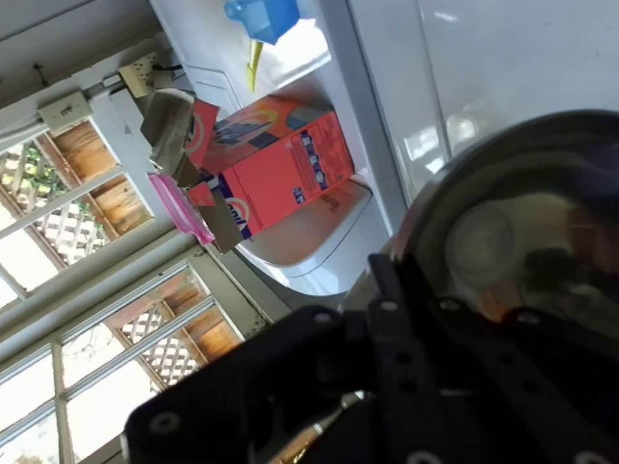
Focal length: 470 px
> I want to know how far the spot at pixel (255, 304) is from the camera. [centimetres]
The spot at pixel (255, 304) sits about 108.4 centimetres away.
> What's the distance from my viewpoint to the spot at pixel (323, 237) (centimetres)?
The camera is 66.7 centimetres from the spot at pixel (323, 237).
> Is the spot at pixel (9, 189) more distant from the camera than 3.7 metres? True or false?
false
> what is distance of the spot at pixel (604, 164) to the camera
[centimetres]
It's 16.9 centimetres away.
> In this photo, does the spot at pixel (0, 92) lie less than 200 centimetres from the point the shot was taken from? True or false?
true
